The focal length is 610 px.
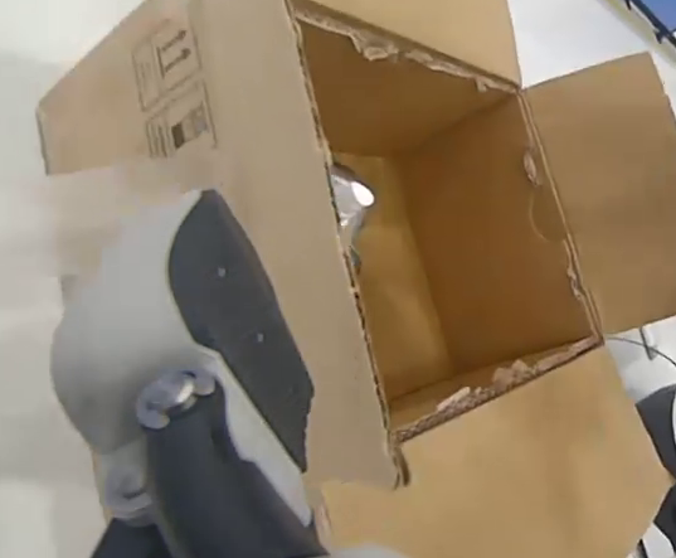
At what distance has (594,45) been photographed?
3350 mm

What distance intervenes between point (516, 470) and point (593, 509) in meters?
0.077

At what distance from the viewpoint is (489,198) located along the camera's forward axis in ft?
1.729

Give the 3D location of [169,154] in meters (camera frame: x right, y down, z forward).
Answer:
(-0.075, -0.057, 0.304)

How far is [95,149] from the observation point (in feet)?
1.169

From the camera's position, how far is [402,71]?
42.6 cm

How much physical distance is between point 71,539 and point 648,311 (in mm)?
403

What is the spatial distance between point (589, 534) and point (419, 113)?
34.4cm

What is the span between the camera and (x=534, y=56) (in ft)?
8.539

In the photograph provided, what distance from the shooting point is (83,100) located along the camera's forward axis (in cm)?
36.5

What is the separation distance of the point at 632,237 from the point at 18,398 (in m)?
0.415

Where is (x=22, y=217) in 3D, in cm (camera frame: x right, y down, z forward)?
(-16.7, -3.5, 38.5)

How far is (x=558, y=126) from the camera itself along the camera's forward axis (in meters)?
0.482

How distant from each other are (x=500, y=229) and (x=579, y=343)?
127 millimetres

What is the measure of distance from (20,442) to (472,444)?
0.728ft

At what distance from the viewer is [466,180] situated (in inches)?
21.34

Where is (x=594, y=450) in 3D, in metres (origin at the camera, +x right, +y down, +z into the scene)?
(0.169, 0.120, 0.393)

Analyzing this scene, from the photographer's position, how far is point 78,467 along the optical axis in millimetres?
370
